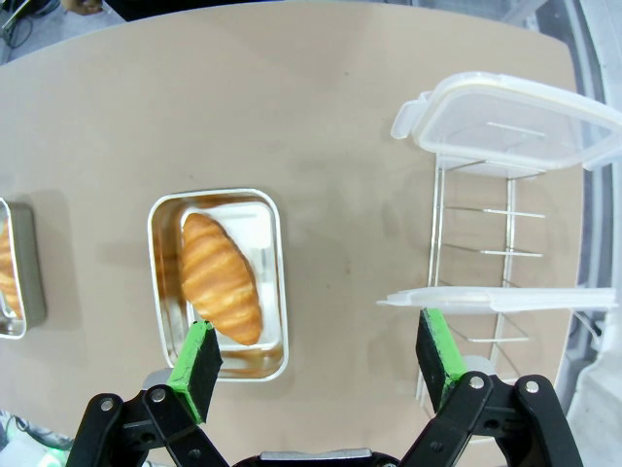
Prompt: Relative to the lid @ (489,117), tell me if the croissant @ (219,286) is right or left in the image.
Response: left

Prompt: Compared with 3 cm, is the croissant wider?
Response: yes

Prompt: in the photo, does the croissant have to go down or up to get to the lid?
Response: up

